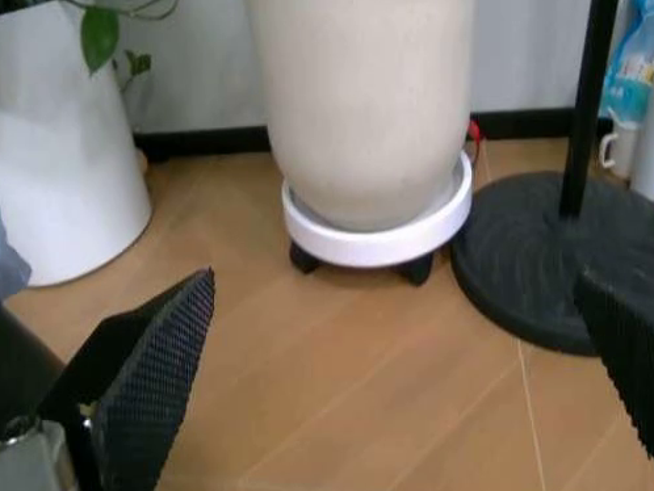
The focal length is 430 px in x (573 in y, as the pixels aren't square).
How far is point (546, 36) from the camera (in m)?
1.042
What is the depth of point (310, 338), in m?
0.760
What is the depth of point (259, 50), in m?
0.707
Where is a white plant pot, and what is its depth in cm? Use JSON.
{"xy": [360, 76], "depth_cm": 61.8}
